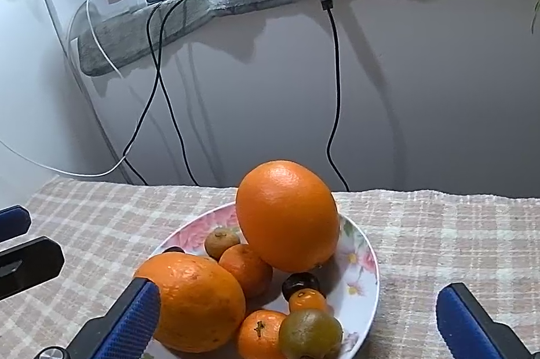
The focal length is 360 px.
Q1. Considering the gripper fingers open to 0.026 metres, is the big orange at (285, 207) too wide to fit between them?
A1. Yes

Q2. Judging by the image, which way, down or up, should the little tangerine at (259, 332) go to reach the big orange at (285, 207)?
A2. Up

